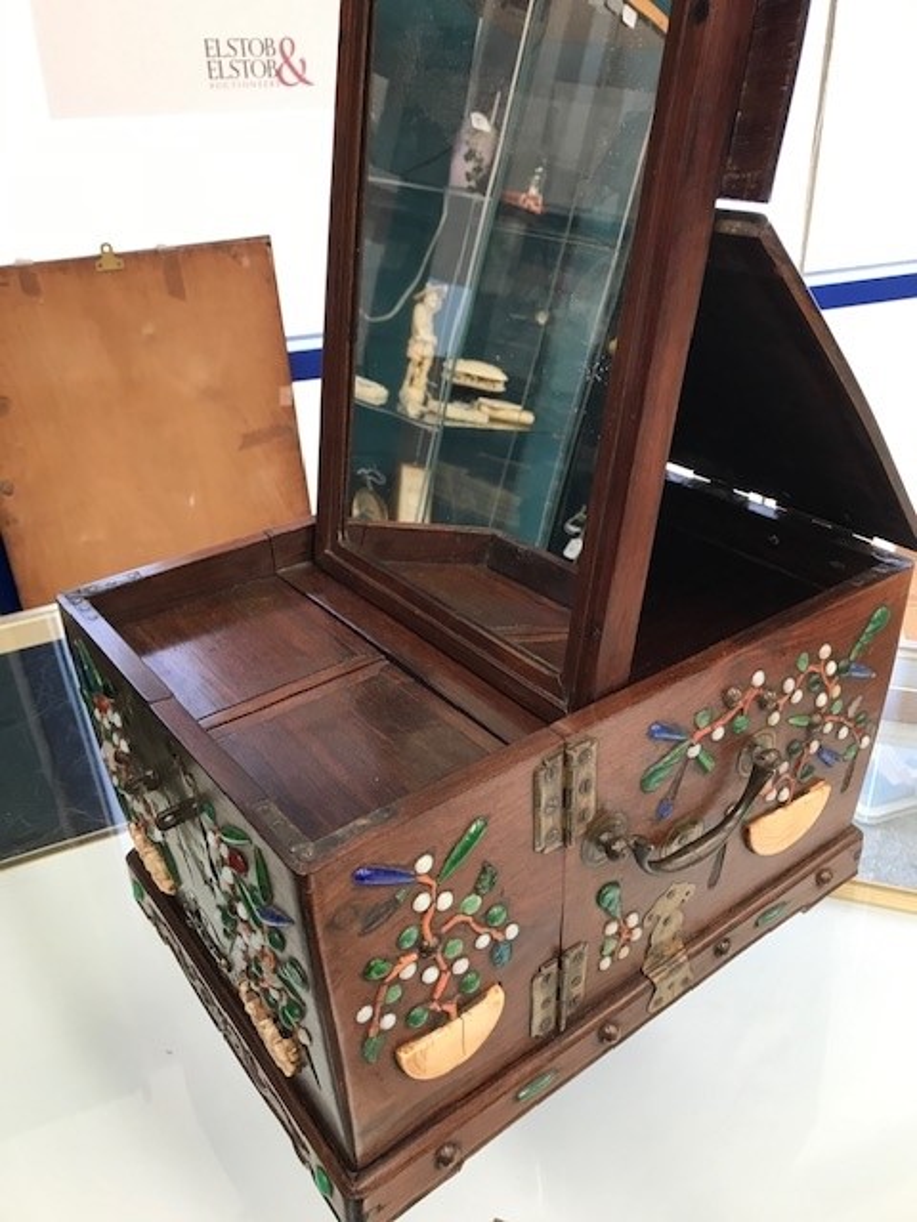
Q1. Is it more than 90 centimetres from the camera to the brass hinge @ (564, 795)?
A1. no

Q2. Now find how far the metal drawer pull handle @ (715, 833) is from point (856, 909). Measure in centimetres. No need to be exact.
A2. 25 centimetres

Q3. Compute the norm of the vector from the brass hinge @ (564, 795) to the wooden drawer front @ (216, 875). Measure in centimetres. No need to be exact.
A3. 15 centimetres

Q4. Find the distance between the metal drawer pull handle @ (715, 833) and the camera. Measure in centimetres. No need to be exact.
A4. 66 centimetres

Q5. ok so the wooden drawer front @ (216, 875) and point (856, 909), which one is further away from the camera in this shot
A5. point (856, 909)

Q6. Say whether point (488, 170) is located less than 40 centimetres from the camera that shot this.
A6. no

Q7. Tell me the distance from the camera to point (554, 317). Measure in centimetres. No need to be exact.
A7. 64 centimetres

Q8. Depth to point (614, 153), please. Measure in centimetres. No need to be exact.
A8. 60 centimetres

